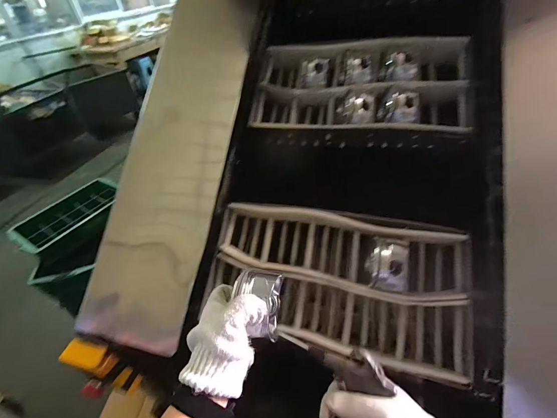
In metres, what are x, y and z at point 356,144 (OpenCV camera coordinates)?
(0.166, -0.137, 0.594)

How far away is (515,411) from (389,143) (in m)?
0.48

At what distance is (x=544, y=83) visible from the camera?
0.63 meters

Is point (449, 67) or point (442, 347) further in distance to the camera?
point (449, 67)

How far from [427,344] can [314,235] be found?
25.5cm

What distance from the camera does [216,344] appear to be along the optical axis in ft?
0.96

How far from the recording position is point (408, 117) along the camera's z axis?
50.8 cm

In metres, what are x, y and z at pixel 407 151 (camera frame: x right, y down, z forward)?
(0.258, -0.116, 0.560)

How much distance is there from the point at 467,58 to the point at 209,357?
657 millimetres

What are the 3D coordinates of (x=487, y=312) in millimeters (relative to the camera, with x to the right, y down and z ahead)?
(318, 157, 425)

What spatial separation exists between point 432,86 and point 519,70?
332mm

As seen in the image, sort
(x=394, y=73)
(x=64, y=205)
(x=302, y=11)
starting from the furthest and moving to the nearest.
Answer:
1. (x=64, y=205)
2. (x=302, y=11)
3. (x=394, y=73)

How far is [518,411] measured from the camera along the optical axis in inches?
16.20

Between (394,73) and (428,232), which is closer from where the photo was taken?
(428,232)

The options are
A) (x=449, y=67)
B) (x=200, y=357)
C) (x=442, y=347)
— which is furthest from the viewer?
(x=449, y=67)

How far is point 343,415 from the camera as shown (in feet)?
0.96

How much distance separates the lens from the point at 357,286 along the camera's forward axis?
45.7 cm

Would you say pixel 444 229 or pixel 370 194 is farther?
pixel 370 194

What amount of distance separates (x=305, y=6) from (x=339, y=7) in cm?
8.8

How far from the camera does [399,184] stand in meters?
0.59

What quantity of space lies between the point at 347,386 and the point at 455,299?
0.720 feet

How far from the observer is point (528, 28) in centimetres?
65.1

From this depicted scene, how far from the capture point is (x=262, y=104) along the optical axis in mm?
641
